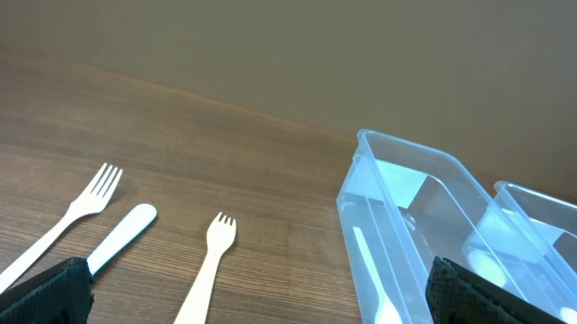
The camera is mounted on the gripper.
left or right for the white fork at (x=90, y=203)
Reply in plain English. My answer: left.
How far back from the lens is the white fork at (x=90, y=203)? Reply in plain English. Somewhere near 33 centimetres.
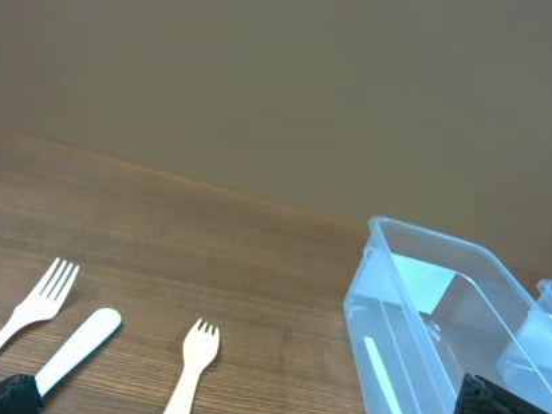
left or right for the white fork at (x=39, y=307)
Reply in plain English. My answer: left.
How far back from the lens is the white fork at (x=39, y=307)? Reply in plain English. Somewhere near 33 centimetres.
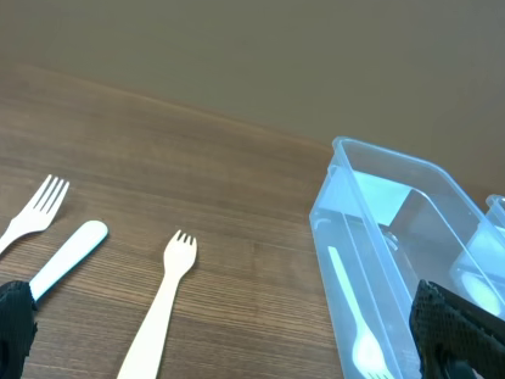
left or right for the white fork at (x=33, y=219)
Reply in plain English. My answer: left.
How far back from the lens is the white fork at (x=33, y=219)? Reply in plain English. Somewhere near 33 centimetres.
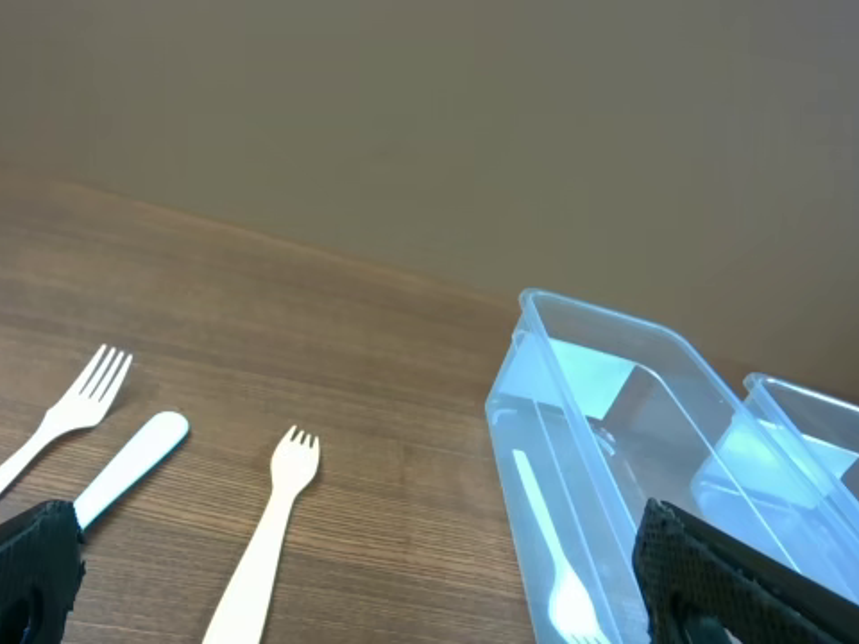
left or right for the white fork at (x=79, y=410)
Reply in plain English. My answer: left.
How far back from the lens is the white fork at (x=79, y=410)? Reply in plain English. Somewhere near 33 centimetres.
